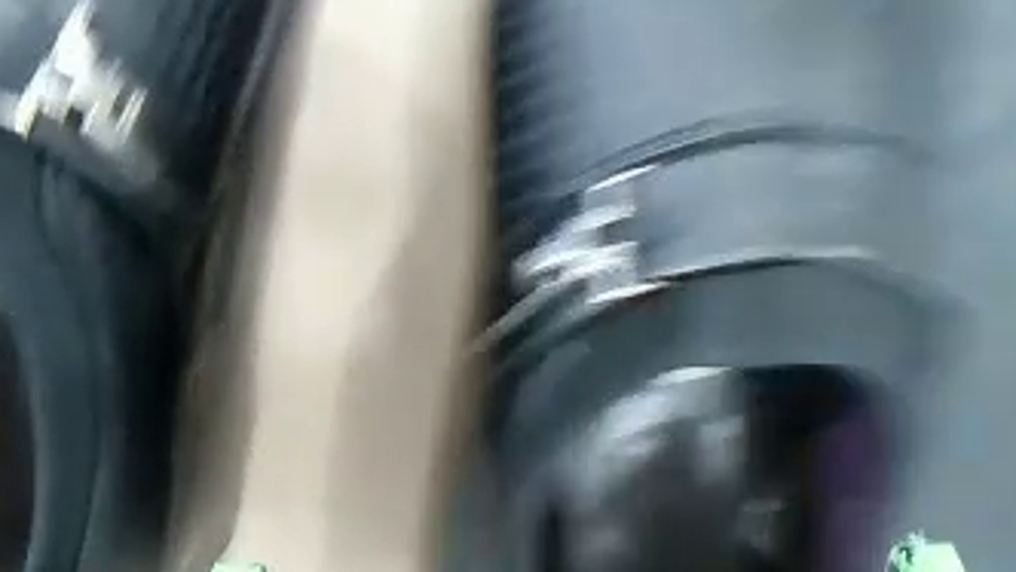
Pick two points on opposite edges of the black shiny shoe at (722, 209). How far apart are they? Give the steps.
Actual span ≈ 7.8 cm
Edges: (497, 202), (928, 216)
Span in pixels = √((928 − 497)² + (216 − 202)²) = 431 px
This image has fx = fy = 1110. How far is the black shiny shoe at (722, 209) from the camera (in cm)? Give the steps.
Distance from the camera = focal length × actual span ÷ span in pixels = 1110 × 7.8 ÷ 431 = 20.1 cm
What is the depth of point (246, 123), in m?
0.236
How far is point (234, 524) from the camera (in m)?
0.327
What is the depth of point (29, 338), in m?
0.174
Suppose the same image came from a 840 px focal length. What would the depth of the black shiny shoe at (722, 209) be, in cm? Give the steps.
Distance from the camera = focal length × actual span ÷ span in pixels = 840 × 7.8 ÷ 431 = 15.2 cm
